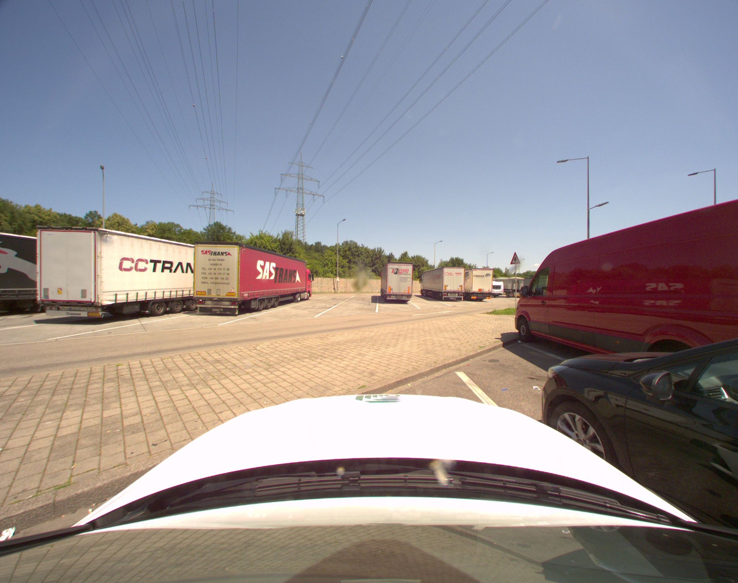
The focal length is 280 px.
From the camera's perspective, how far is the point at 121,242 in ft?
40.7

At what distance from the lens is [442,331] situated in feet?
30.3

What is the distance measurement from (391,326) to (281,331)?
3.98 meters

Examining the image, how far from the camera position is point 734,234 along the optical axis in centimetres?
310

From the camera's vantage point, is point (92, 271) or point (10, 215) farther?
point (10, 215)

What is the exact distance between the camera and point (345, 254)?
5557 centimetres

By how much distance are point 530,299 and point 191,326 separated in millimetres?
13104

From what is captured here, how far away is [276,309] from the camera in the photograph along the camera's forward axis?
19183 mm

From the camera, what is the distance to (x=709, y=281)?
3286 millimetres

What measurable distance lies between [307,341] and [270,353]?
1.34 meters

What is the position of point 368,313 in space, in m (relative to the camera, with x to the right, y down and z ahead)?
(-0.40, 1.55, 18.45)

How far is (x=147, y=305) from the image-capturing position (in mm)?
14076

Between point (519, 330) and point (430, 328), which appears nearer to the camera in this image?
point (519, 330)

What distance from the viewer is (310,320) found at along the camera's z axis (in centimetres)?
1418

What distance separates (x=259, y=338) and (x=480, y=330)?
7175 millimetres

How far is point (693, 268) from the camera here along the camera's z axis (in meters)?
3.46

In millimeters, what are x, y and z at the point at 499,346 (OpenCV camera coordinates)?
(3322, 1477, 7311)

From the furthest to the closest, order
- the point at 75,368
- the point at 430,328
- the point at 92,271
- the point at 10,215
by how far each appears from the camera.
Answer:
the point at 10,215
the point at 92,271
the point at 430,328
the point at 75,368

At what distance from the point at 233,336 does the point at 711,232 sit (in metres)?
10.7

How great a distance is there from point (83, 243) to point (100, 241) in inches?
23.5

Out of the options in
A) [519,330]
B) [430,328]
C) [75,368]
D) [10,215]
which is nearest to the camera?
[75,368]

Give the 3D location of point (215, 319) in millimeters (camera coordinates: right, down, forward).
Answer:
(-8152, 1489, 14232)

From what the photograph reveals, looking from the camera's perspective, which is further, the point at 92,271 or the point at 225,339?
the point at 92,271
